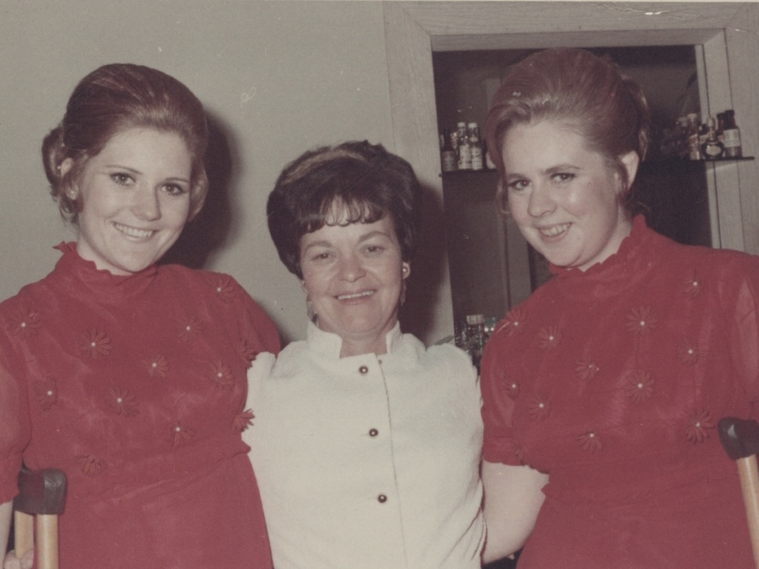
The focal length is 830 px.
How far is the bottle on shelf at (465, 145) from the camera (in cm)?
332.2
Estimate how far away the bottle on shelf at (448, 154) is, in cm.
329.5
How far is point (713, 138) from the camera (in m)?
3.314
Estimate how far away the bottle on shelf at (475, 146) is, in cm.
335.2
